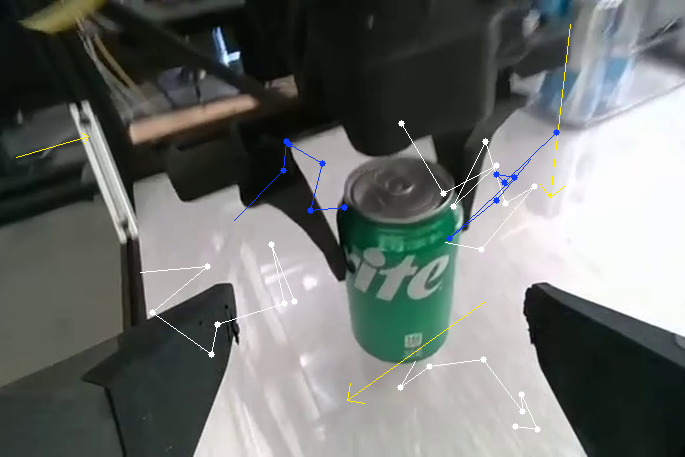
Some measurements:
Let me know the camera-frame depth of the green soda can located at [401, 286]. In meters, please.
0.205 m
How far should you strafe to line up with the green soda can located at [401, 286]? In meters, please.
0.017 m right
